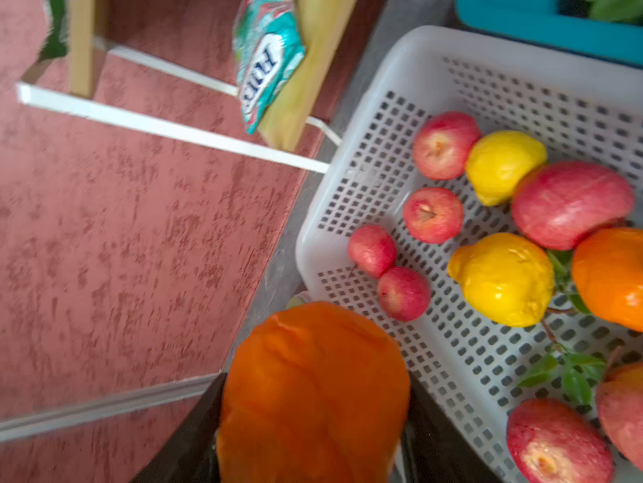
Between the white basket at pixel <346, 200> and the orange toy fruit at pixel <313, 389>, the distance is 271mm.
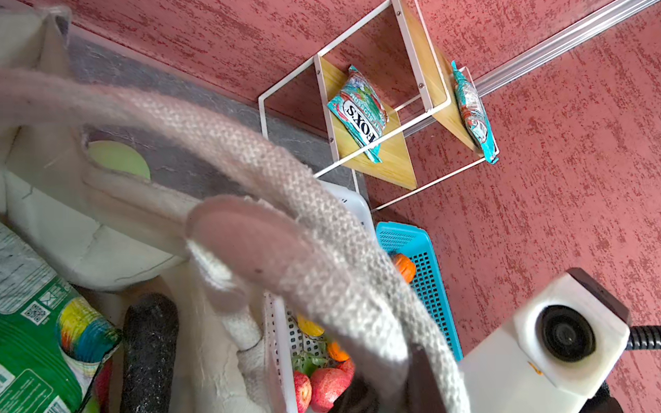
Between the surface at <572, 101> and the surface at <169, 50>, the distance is 798mm.
